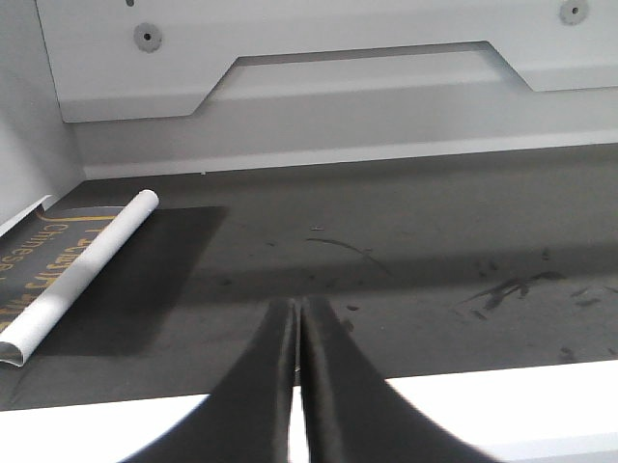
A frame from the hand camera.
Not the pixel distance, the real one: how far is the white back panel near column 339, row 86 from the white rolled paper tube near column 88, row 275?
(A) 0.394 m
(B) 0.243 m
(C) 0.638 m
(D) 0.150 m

C

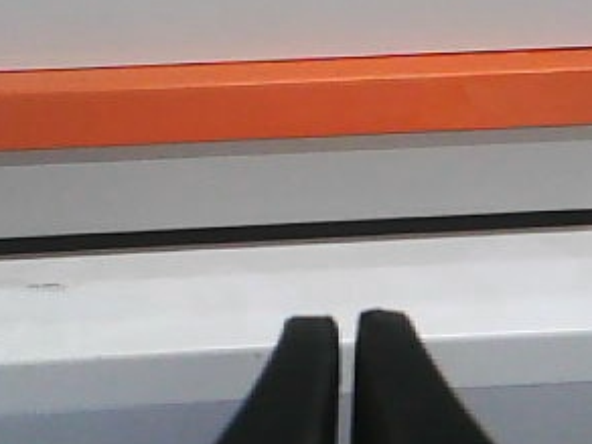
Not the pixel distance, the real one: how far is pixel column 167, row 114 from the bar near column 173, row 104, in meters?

0.004 m

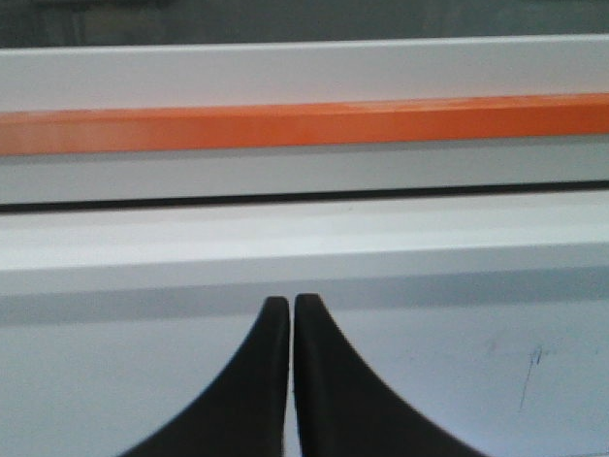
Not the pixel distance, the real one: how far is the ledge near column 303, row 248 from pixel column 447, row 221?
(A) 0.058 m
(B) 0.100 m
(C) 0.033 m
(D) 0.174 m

B

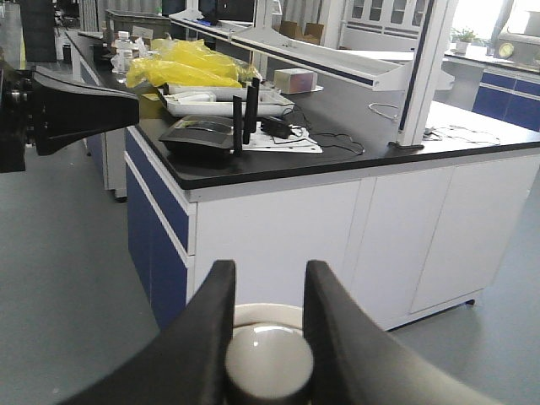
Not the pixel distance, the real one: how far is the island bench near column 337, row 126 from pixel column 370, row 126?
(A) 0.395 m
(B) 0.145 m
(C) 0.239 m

B

